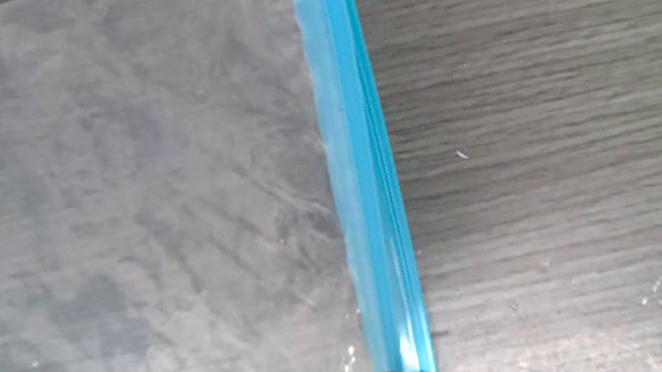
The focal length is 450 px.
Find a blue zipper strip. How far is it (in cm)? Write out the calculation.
Location: (413, 353)
Edges: (325, 148), (386, 136)
Size in the image = √((386 − 325)² + (148 − 136)²) = 62 px
Physical size ≈ 1.5 cm
Distance = focal length × physical size ÷ size in the image = 450 × 1.5 ÷ 62 = 10.9 cm
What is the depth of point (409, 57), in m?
0.111
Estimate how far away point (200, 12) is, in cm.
10.7
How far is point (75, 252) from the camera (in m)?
0.113
